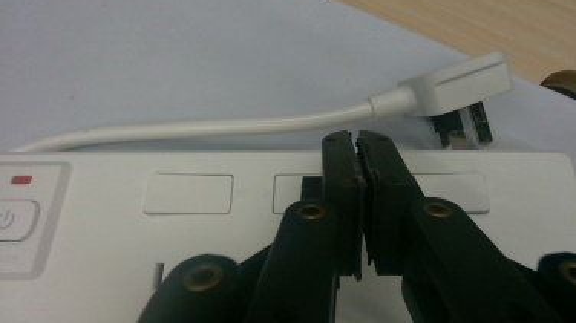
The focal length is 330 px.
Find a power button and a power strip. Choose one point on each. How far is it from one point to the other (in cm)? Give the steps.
Power button: at (19, 212), depth ≈ 11.1 cm
Power strip: at (109, 215), depth ≈ 11.3 cm
Gap in the image plane ≈ 2.9 cm
Depth gap = 11.3 - 11.1 = 0.2 cm
Total distance = √(gap in the image plane² + depth gap²) = √(2.9² + 0.2²) = 2.9 cm
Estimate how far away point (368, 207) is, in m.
0.079
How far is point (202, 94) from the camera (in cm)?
15.9
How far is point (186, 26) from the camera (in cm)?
17.3
